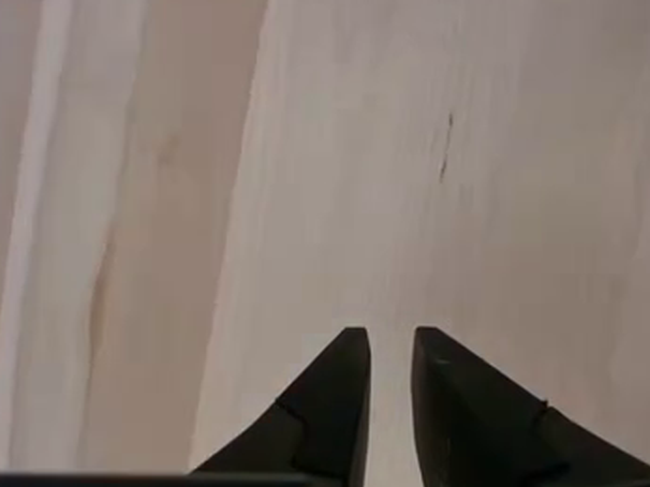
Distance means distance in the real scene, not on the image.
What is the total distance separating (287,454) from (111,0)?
0.743ft

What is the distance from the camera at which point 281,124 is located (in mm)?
224

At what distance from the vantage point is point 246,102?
22.7cm

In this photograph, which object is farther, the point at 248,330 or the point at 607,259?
the point at 248,330

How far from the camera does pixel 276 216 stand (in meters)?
0.225

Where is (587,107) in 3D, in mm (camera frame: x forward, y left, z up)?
(198, -86, 45)

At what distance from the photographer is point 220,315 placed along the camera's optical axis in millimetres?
232

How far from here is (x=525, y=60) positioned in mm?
203

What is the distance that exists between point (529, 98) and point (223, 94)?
0.360 feet

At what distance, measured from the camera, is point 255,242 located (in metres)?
0.228

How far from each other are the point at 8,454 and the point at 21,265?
3.21 inches

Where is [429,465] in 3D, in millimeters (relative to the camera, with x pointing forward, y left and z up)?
(90, -16, -34)

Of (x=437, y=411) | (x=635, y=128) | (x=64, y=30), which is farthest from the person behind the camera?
(x=64, y=30)

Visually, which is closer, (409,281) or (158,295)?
(409,281)

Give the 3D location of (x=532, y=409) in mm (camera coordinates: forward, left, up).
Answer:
(72, -25, -20)

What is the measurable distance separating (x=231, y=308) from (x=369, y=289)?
0.177ft

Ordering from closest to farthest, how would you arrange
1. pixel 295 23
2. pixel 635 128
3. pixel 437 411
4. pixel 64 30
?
pixel 437 411, pixel 635 128, pixel 295 23, pixel 64 30

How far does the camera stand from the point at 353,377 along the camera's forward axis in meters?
0.083

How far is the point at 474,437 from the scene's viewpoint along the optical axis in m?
0.069

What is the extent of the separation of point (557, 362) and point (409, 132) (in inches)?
3.69

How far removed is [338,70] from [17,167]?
0.139 m

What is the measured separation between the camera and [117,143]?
0.789 feet

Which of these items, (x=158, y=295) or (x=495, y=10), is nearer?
(x=495, y=10)
